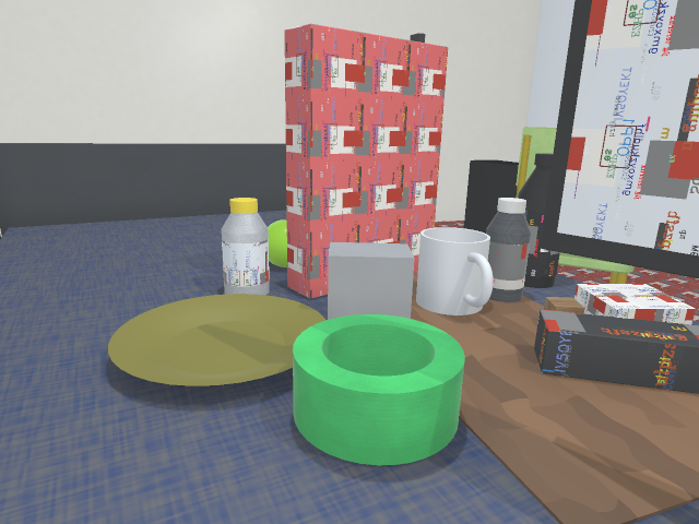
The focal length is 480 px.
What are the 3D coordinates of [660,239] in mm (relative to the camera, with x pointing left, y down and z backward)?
(-163, -12, -251)

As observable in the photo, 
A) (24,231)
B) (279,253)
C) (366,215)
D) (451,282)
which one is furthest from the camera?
(24,231)

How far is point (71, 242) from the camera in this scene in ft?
2.481

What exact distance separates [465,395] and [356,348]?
88mm

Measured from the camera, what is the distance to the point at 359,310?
45.8cm

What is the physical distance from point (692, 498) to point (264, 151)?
0.914 m

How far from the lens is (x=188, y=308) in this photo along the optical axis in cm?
47.5

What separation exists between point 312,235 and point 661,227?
1.111ft

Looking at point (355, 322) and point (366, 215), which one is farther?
point (366, 215)

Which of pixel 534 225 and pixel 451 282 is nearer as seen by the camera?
pixel 451 282

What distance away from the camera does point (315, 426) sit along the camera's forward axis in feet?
0.961

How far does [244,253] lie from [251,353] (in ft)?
0.490

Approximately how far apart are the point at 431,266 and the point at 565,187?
0.233 metres

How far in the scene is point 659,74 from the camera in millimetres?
238

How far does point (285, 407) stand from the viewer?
1.114 ft

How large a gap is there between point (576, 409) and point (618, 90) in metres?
0.217

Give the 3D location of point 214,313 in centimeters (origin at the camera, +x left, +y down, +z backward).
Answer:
(13.4, 5.2, -47.6)

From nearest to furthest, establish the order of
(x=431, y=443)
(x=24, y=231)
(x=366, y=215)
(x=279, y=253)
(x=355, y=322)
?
(x=431, y=443)
(x=355, y=322)
(x=366, y=215)
(x=279, y=253)
(x=24, y=231)

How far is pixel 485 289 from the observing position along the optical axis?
0.463 meters

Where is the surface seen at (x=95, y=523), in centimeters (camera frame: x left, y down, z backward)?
(12.7, 13.1, -24.0)

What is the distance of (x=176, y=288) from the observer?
568mm

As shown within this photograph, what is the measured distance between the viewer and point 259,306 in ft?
1.601

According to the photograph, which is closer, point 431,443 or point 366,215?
point 431,443
